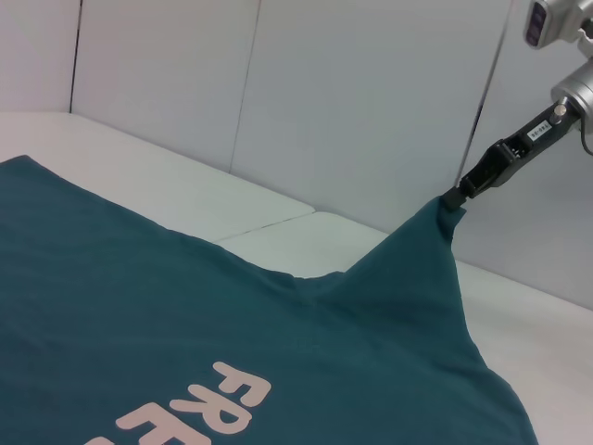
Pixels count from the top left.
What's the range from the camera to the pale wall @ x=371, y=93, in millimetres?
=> 847 millimetres, roughly.
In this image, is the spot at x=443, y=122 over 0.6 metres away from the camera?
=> yes
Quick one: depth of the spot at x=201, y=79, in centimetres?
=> Depth: 98.9 centimetres.
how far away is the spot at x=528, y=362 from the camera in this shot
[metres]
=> Looks like 0.558 metres.
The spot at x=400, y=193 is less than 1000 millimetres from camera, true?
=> yes
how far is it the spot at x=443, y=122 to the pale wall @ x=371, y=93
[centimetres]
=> About 11.8 centimetres apart.
